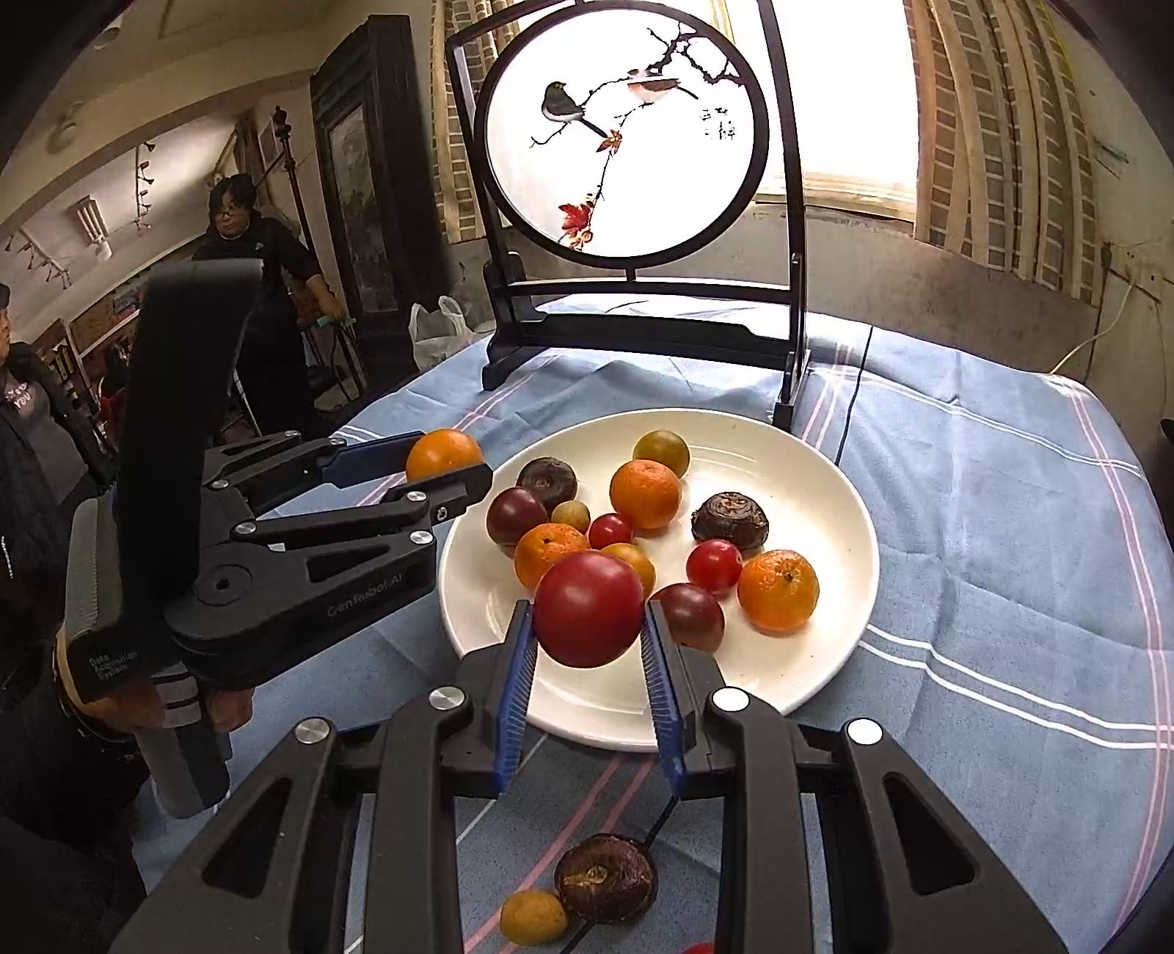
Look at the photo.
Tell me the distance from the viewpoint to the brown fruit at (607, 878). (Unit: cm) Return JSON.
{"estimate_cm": 12.8}
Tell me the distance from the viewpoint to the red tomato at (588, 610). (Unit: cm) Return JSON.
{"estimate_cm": 10.8}
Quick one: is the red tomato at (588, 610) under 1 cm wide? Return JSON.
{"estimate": false}
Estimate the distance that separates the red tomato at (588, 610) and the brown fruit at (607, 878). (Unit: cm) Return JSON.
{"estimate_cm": 12.0}
